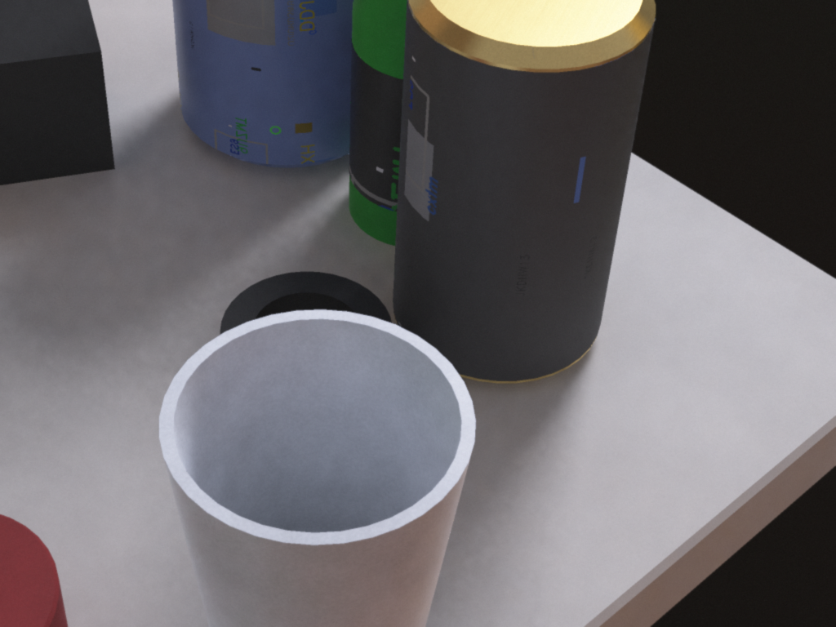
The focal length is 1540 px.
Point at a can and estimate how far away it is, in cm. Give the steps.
Location: (514, 175)
Edges: (399, 183), (623, 194)
Size in pixels = √((623 - 399)² + (194 - 183)²) = 224 px
True size ≈ 6.4 cm
Distance = focal length · true size / size in pixels = 1540 · 6.4 / 224 = 44.0 cm
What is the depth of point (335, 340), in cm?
35.0
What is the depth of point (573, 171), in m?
0.411
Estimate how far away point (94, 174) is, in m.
0.533
